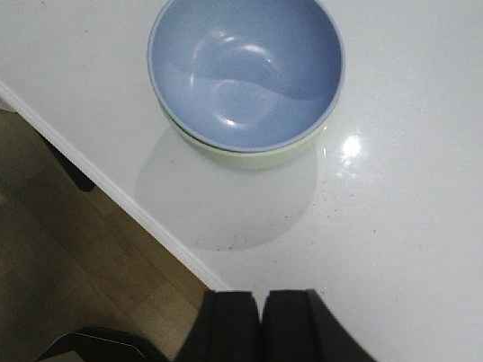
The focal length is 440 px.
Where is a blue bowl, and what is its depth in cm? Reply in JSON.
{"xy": [246, 72], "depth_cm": 35.8}
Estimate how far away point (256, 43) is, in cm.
35.6
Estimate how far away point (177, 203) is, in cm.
34.3
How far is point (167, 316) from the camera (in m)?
1.08
